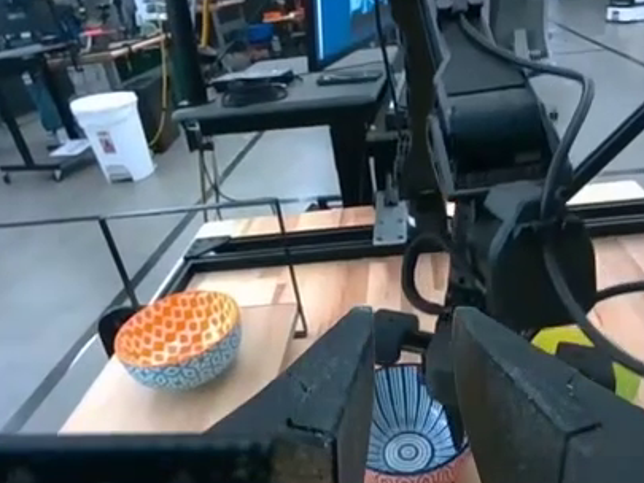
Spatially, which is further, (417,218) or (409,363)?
(417,218)

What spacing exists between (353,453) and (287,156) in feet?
12.398

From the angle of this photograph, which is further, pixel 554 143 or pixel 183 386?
pixel 183 386

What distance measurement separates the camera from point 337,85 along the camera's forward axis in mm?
1174

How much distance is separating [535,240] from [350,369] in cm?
21.4

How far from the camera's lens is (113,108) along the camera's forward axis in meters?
3.653

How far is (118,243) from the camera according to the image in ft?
10.048

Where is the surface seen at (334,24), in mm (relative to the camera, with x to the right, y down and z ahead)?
(25, -411, 974)

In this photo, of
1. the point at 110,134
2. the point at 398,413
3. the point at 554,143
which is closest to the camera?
the point at 554,143

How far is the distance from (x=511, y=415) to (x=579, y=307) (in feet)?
0.726

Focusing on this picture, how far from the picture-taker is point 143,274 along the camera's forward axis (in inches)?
105.91

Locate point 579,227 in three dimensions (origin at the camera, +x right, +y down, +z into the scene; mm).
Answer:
(136, -7, 261)

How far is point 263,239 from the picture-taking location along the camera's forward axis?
83.0 cm

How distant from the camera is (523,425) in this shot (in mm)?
67

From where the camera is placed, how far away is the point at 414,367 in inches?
18.00

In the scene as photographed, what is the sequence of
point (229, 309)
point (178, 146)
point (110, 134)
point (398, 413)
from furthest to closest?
1. point (178, 146)
2. point (110, 134)
3. point (229, 309)
4. point (398, 413)

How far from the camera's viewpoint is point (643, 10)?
4896 mm

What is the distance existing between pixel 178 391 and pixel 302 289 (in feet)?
0.812

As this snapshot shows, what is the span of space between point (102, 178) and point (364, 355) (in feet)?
14.369

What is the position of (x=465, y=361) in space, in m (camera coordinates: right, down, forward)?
(0.026, 0.022, 0.093)

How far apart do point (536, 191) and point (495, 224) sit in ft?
0.093

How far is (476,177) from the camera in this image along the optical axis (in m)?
0.322

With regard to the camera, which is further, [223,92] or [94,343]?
[94,343]
